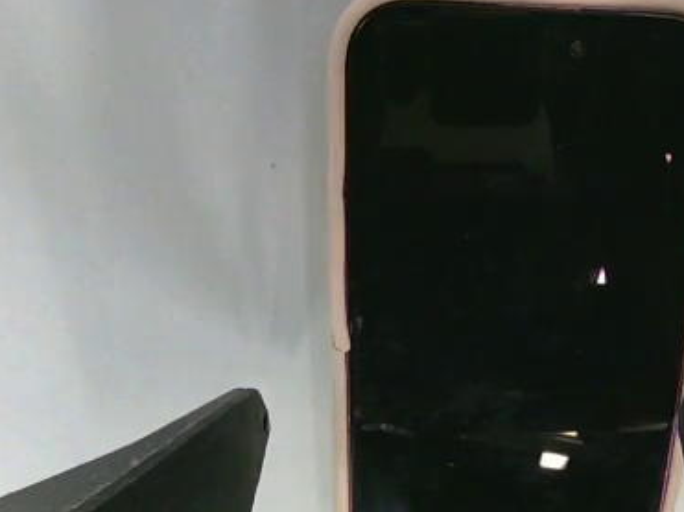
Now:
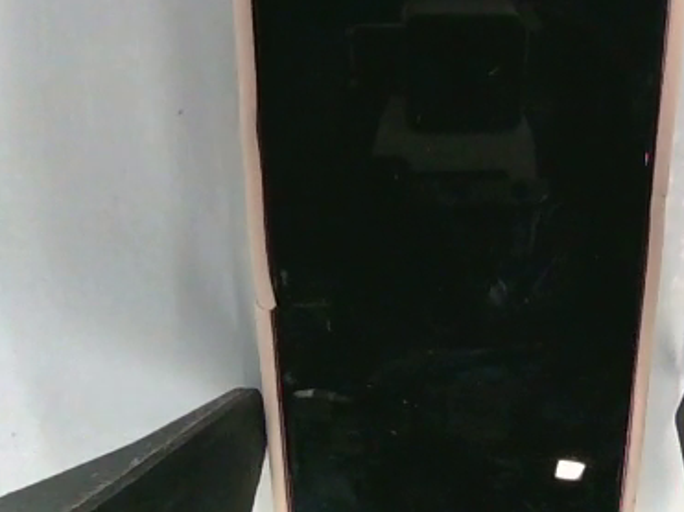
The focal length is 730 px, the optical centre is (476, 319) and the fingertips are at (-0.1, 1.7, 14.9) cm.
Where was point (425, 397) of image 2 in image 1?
[481, 434]
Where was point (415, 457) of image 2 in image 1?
[469, 487]
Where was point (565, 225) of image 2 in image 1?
[616, 283]
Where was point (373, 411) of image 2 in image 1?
[433, 445]
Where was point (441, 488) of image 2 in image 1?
out of view
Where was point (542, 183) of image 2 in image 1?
[599, 244]
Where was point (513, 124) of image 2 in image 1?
[576, 191]
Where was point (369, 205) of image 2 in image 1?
[437, 258]
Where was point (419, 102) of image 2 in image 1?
[487, 169]
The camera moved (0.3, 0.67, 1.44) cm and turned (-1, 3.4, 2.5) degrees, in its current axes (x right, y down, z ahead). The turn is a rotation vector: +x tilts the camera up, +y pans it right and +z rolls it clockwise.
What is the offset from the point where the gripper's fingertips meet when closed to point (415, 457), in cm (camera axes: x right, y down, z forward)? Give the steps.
Same point in image 1: (469, 487)
Lens distortion: small
With the camera's turn undone = (469, 487) rotated by (1, -3.4, -2.5) degrees = (433, 475)
Shift in x = 433 - 415 = 18 px
Pixels from centre = 433 - 476 = -43 px
Depth = (focal length * move right - pixels from centre * move ahead) / shift = (730 * 0.3 - (-43) * 1.44) / 18 = (219 - (-61.92)) / 18 = 280.92 / 18 = 15.6 cm
Right of the camera = (x - centre x) * depth / focal length = (415 - 476) * 15.6 / 730 = -1.3 cm
Down from the camera = (y - centre y) * depth / focal length = (457 - 319) * 15.6 / 730 = 2.9 cm
From the fingertips = (right, down, depth) - fingertips = (-1.3, 2.9, 15.6) - (-0.1, 1.7, 14.9) = (-1.2, 1.2, 0.7) cm
Between the fingers? maybe
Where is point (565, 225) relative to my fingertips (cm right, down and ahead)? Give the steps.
Same point in image 1: (616, 283)
Lens distortion: small
With the camera's turn undone = (616, 283) rotated by (1, -3.4, -2.5) degrees = (570, 266)
Shift in y = 266 - 225 = 41 px
Pixels from centre = 266 - 319 = -53 px
Depth = (focal length * move down - pixels from centre * move ahead) / shift = (730 * 0.67 - (-53) * 1.44) / 41 = (489.1 - (-76.32)) / 41 = 565.42 / 41 = 13.8 cm
Right of the camera = (x - centre x) * depth / focal length = (565 - 476) * 13.8 / 730 = 1.7 cm
Down from the camera = (y - centre y) * depth / focal length = (225 - 319) * 13.8 / 730 = -1.8 cm
From the fingertips = (right, down, depth) - fingertips = (1.7, -1.8, 13.8) - (-0.1, 1.7, 14.9) = (1.8, -3.5, -1.1) cm
Between the fingers? no
